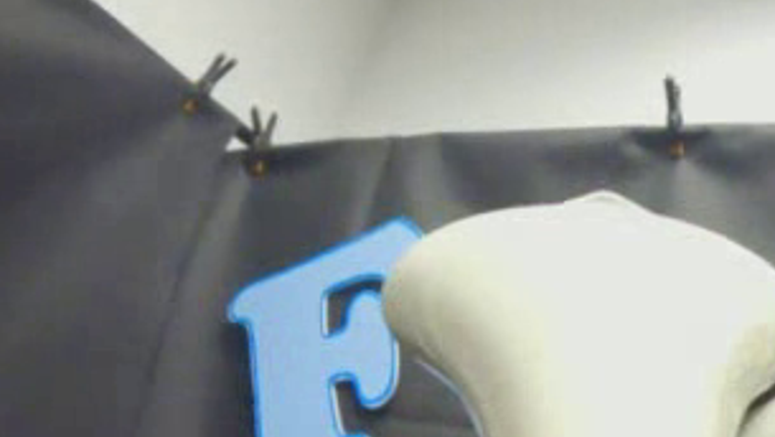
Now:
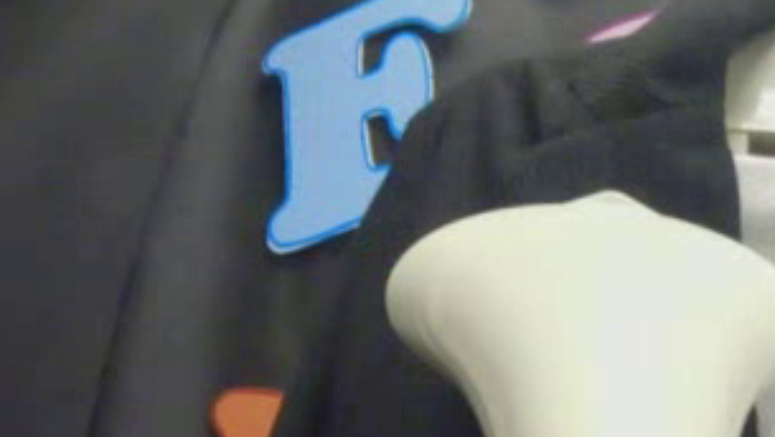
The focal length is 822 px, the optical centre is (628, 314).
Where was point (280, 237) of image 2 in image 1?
out of view
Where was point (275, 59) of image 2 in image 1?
[240, 307]
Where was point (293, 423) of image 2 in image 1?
out of view
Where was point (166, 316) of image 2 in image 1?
out of view
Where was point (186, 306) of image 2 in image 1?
out of view
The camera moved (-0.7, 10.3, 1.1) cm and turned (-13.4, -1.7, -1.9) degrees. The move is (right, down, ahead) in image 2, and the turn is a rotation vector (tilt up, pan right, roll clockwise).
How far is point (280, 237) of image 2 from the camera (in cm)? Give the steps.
Same point in image 1: out of view, so can't triangulate
Estimated depth ≈ 76.6 cm
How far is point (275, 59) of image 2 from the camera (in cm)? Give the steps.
Same point in image 1: (240, 307)
Lens distortion: too large to triangulate
Estimated depth ≈ 83.6 cm
